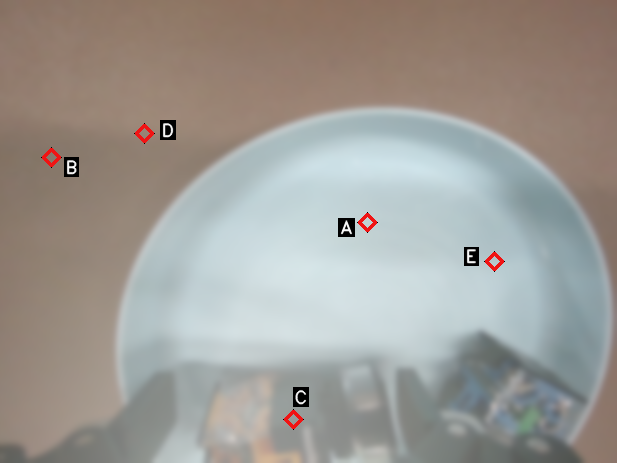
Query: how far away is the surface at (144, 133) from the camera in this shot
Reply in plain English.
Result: Estimated at 5.2 inches.
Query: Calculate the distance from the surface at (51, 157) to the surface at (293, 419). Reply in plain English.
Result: The distance is about 5.0 inches.
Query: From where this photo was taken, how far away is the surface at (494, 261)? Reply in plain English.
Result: The camera is 5.9 inches from the surface at (494, 261).
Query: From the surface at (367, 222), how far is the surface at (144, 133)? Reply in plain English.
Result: approx 3.5 inches
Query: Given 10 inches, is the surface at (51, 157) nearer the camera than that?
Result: yes
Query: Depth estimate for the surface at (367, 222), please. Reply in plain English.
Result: Its depth is about 5.7 inches.
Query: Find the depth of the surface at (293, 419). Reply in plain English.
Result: It's 5.0 inches away.
